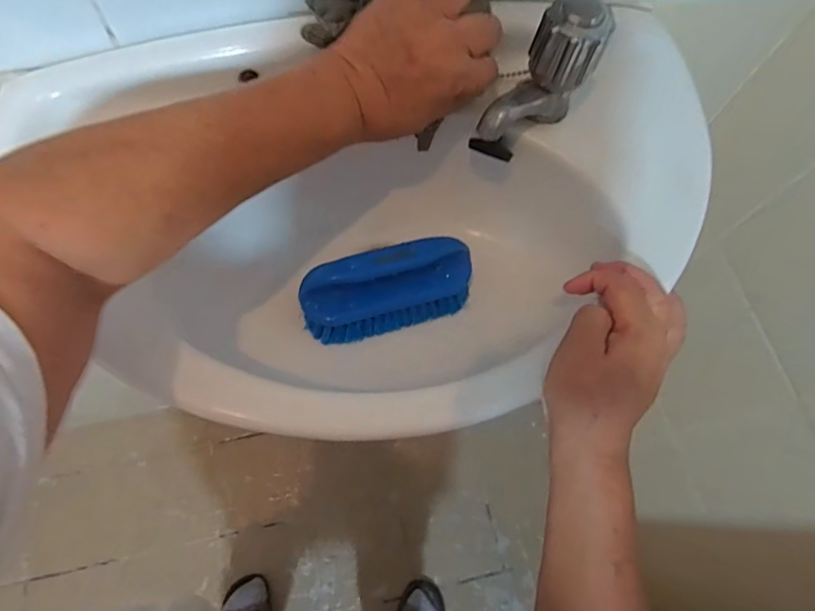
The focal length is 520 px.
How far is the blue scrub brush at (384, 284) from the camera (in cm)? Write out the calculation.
Edge pixels: (301, 310), (472, 267)
Physical size parallel to the image plane: about 14.6 cm
Size in the image = sqrt((472 - 301)^2 + (310 - 267)^2) = 176 px
Depth = focal length * physical size / size in the image = 520 * 14.6 / 176 = 43.1 cm
